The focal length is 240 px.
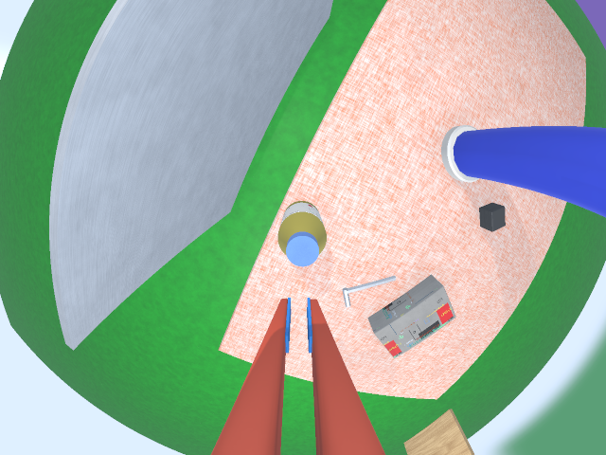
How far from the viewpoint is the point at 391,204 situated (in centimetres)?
32.9

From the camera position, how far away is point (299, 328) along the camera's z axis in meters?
0.386

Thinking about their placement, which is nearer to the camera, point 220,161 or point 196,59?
point 196,59

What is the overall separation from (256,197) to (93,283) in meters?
0.975

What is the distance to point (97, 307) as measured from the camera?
0.931ft

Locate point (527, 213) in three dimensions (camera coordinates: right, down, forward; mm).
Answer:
(466, -28, 335)

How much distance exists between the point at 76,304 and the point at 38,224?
235.0cm

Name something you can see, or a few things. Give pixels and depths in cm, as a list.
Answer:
- bottle [302, 229]: 22.7 cm
- cube [492, 216]: 29.9 cm
- box [413, 317]: 33.3 cm
- hex key [364, 286]: 35.7 cm

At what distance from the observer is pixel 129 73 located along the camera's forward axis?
0.177m

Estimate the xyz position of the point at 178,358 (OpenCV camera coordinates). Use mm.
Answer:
(-1006, 1060, 1534)

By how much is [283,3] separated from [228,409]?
8.999ft

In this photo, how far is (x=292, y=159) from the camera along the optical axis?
3.785ft

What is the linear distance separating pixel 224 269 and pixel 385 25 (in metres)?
1.327

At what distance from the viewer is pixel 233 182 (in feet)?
3.227

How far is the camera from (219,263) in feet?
4.273

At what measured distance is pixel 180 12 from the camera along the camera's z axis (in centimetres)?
18.1

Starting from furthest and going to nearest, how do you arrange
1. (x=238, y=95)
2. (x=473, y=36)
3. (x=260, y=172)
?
1. (x=260, y=172)
2. (x=238, y=95)
3. (x=473, y=36)

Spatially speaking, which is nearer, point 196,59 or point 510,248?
point 196,59
